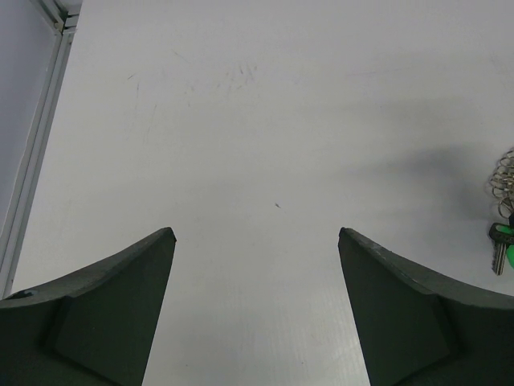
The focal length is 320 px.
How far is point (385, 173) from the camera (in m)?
0.34
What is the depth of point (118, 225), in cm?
34.9
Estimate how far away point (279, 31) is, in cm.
44.5
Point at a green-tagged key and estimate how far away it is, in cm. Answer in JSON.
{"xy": [500, 232], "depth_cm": 30.3}
